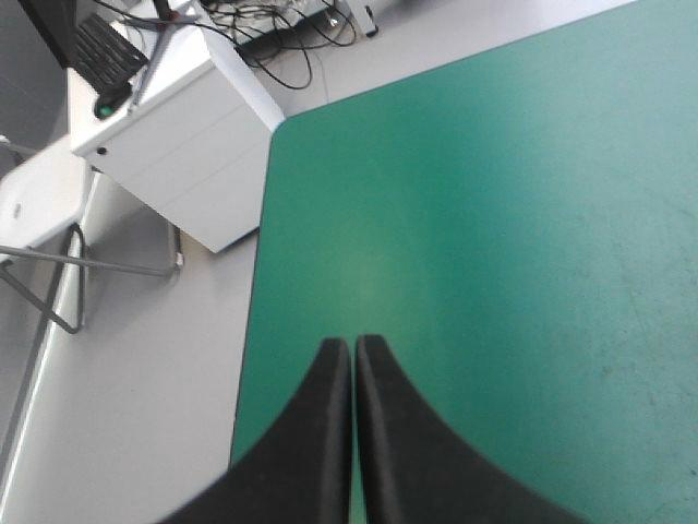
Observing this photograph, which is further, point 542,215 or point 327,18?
point 327,18

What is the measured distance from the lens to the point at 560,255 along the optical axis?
42.7cm

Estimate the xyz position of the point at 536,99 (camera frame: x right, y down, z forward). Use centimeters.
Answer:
(18.0, -12.7, 51.1)

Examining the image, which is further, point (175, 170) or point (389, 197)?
point (175, 170)

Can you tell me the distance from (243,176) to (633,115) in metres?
1.39

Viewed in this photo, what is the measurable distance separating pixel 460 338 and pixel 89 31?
1437 mm

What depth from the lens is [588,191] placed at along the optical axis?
0.44 metres

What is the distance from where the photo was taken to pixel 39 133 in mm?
2796

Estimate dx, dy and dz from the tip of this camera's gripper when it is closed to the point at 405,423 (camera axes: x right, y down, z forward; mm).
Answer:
(7, -3, -39)

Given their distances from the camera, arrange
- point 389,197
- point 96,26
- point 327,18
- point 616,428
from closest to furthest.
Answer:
point 616,428 < point 389,197 < point 96,26 < point 327,18

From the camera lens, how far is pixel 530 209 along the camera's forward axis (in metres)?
0.46

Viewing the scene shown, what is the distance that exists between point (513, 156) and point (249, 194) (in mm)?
1394

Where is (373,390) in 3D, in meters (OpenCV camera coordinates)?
(0.005, 0.026, 0.092)

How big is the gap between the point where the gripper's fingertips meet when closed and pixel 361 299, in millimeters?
361

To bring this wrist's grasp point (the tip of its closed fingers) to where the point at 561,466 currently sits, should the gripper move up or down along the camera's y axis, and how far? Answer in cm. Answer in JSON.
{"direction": "down", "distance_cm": 12.2}

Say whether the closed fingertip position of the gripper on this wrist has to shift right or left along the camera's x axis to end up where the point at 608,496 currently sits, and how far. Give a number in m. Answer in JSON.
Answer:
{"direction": "right", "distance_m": 0.165}

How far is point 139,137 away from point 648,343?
1405 mm

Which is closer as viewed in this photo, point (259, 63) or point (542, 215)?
point (542, 215)

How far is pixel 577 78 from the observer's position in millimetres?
504

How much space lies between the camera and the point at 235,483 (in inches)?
2.65

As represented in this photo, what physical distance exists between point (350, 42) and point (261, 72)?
1.266 feet

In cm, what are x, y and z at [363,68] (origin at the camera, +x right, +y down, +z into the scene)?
(6.8, -59.9, 193.9)

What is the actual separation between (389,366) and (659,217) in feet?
1.27

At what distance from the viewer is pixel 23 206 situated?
5.978 feet

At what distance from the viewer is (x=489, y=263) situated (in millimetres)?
448

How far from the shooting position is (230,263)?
1.93 m

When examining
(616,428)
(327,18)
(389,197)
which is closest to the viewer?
(616,428)
